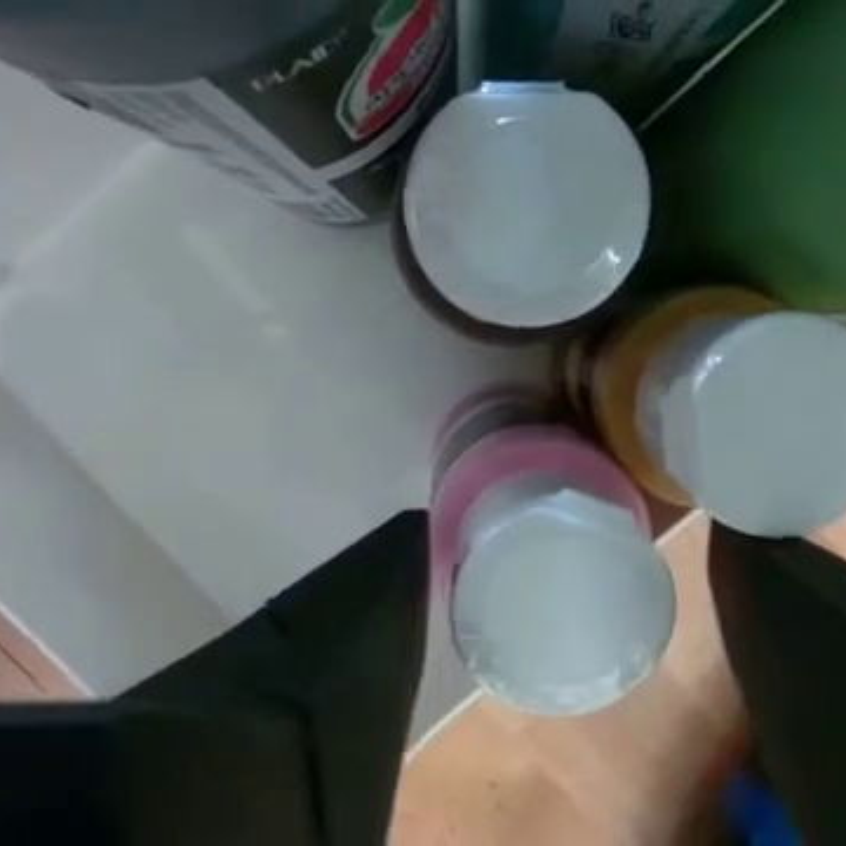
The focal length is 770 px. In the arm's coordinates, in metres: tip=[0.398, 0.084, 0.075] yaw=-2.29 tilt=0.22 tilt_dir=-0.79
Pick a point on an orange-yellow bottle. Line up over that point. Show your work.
Orange-yellow bottle: at (755, 424)
Spot straight below the gripper: (590, 546)
Error right in the picture ≈ 0.016 m
Error up in the picture ≈ 0.021 m
Picture right, in the arm's axes = (cos(yaw), sin(yaw)) = (cos(-2.29), sin(-2.29)) = (-0.659, -0.752)
Picture up, in the arm's axes = (-sin(yaw), cos(yaw)) = (0.752, -0.659)
Move = error right * picture right + error up * picture up = 0.016 * (-0.659, -0.752) + 0.021 * (0.752, -0.659) = (0.005, -0.026) m
New position = tip + move = (0.398, 0.084) + (0.005, -0.026) = (0.403, 0.058) m
Length of the move = sqrt(0.005^2 + (-0.026)^2) = 0.026 m
Lined up to begin with (within 0.02 m)? 0.026 >= 0.02, so no
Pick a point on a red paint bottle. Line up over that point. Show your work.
Red paint bottle: at (555, 586)
Spot straight below the gripper: (590, 546)
Error right in the picture ≈ -0.006 m
Error up in the picture ≈ 0.004 m
Picture right, in the arm's axes = (cos(yaw), sin(yaw)) = (cos(-2.29), sin(-2.29)) = (-0.659, -0.752)
Picture up, in the arm's axes = (-sin(yaw), cos(yaw)) = (0.752, -0.659)
Move = error right * picture right + error up * picture up = -0.006 * (-0.659, -0.752) + 0.004 * (0.752, -0.659) = (0.007, 0.002) m
New position = tip + move = (0.398, 0.084) + (0.007, 0.002) = (0.405, 0.086) m
Length of the move = sqrt(0.007^2 + 0.002^2) = 0.007 m
Lined up to begin with (within 0.02 m)? 0.007 < 0.02, so yes
